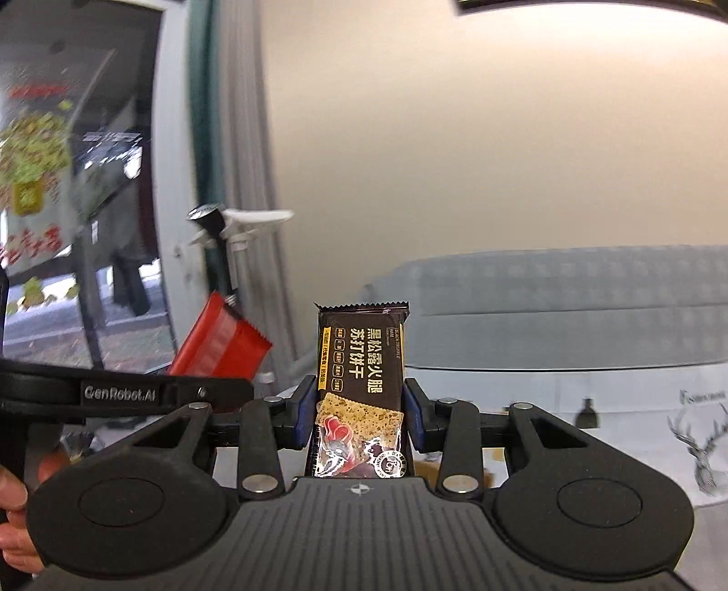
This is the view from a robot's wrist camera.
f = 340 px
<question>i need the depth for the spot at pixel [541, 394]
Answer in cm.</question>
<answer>61.8 centimeters</answer>
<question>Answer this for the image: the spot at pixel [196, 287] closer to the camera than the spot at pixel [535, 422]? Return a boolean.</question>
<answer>False</answer>
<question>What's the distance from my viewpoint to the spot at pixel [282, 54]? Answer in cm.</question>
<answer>104.1 centimeters</answer>
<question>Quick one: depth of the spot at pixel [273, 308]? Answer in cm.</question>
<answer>115.3 centimeters</answer>
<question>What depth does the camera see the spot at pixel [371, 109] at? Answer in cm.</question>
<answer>94.2 centimeters</answer>
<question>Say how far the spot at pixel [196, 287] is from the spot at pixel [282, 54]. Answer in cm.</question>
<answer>97.3 centimeters</answer>
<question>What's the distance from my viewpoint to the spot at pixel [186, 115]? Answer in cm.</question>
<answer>90.8 centimeters</answer>
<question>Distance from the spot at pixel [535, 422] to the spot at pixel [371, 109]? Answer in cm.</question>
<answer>108.2 centimeters</answer>
